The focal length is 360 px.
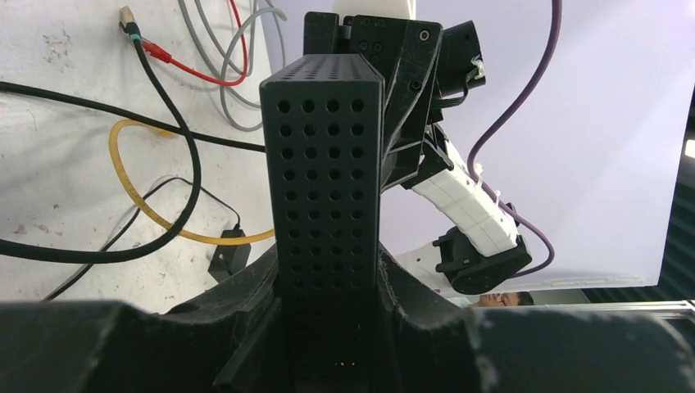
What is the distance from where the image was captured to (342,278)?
91mm

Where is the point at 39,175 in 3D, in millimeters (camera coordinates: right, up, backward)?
(-244, 20, -280)

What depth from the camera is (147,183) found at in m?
0.396

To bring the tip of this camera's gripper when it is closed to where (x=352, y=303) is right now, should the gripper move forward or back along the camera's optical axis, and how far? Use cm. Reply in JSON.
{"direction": "back", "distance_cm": 7.3}

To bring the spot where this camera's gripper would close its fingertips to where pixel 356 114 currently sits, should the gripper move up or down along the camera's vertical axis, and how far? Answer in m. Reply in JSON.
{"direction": "up", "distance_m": 0.035}

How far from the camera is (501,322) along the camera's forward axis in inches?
1.31

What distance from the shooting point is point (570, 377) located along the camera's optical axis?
0.030 meters

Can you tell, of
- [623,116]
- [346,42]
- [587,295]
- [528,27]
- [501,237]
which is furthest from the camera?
[587,295]

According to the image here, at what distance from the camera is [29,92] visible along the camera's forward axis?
27.6 centimetres

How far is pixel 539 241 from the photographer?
37.42 inches

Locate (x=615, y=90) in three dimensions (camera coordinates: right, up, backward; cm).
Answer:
(60.4, 24.7, -78.2)

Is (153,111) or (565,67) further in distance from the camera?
(565,67)

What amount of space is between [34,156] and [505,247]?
51.0cm

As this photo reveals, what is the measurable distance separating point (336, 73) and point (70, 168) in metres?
0.327

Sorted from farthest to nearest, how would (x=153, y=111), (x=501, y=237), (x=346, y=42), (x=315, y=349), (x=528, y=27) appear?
(x=528, y=27) → (x=501, y=237) → (x=153, y=111) → (x=346, y=42) → (x=315, y=349)

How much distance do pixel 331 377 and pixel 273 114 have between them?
75 mm

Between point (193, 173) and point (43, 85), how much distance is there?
18.8cm

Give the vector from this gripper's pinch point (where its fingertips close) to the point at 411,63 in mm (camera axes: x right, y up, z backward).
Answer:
(47, 103, -72)

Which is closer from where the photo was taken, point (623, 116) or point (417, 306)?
point (417, 306)

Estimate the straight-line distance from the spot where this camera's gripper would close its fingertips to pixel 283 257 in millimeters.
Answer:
63

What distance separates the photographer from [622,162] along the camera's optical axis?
2.777 feet

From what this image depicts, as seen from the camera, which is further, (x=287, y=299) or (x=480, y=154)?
(x=480, y=154)

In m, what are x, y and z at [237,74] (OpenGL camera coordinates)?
(-0.191, 0.223, -0.624)

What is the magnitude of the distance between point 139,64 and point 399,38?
0.322m

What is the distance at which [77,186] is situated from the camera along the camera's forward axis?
0.311 metres

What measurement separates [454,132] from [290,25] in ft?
1.454

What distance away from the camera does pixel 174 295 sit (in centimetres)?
42.1
